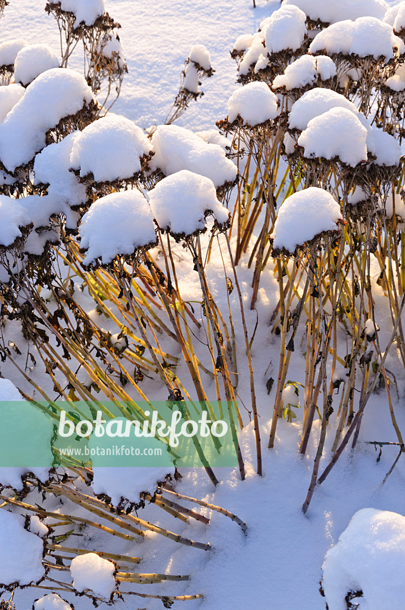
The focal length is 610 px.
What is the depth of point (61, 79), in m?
0.830
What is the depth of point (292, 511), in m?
0.870
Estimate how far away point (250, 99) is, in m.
0.805
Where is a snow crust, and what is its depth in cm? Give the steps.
Pixel: (190, 155)
Edge pixels: (151, 140), (236, 174)
Apparent size = √((236 − 151)² + (174 − 140)²) = 92 px
True size ≈ 12.0 cm
Distance from the camera = focal length × true size / apparent size = 610 × 12.0 / 92 = 79.6 cm
